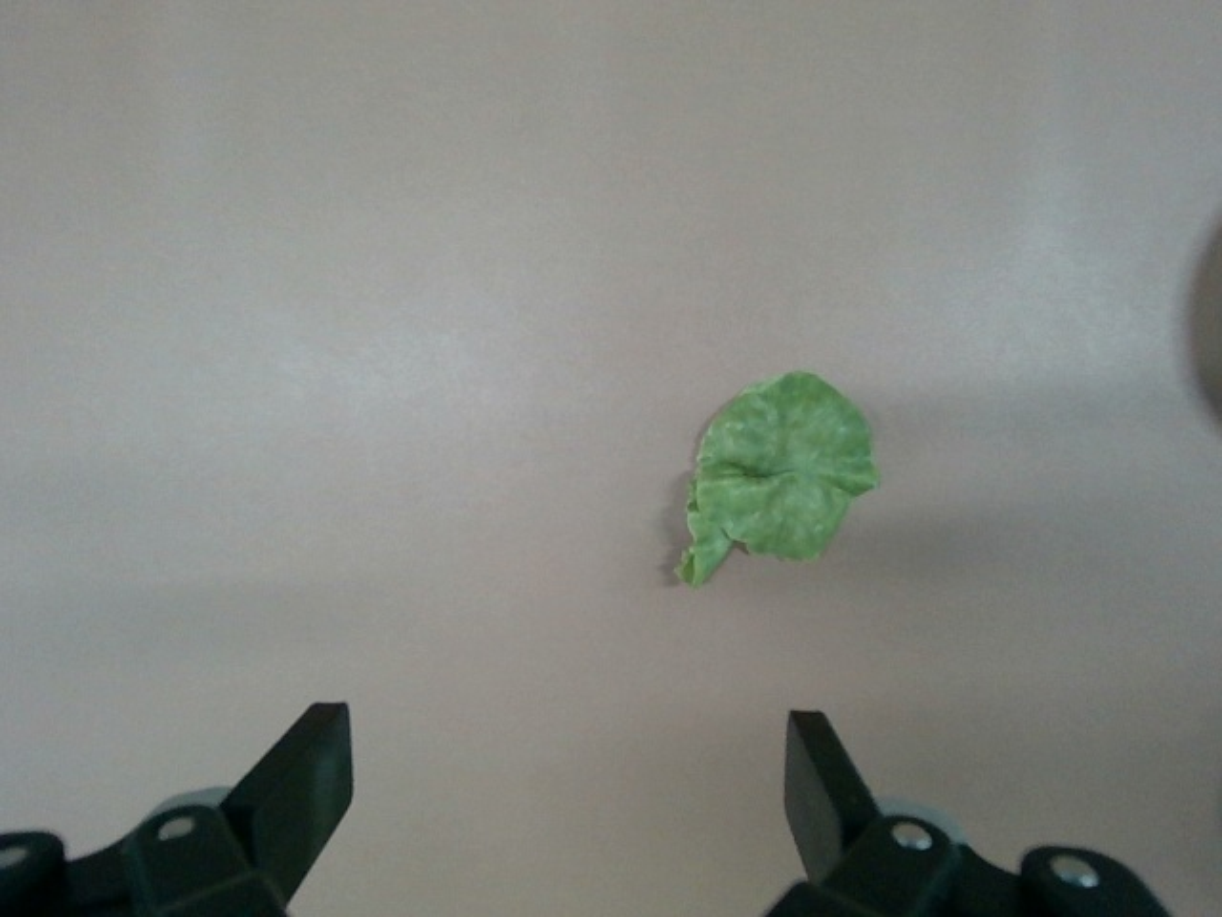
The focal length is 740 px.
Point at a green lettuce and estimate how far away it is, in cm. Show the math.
Pixel: (783, 463)
Opposite edges: (687, 492), (869, 449)
Size in the image = √((869 - 687)² + (492 - 449)²) = 187 px
True size ≈ 10.9 cm
Depth = focal length · true size / size in the image = 740 · 10.9 / 187 = 43.1 cm
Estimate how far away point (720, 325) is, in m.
0.43
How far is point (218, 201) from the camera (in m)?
0.43
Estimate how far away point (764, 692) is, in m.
0.44
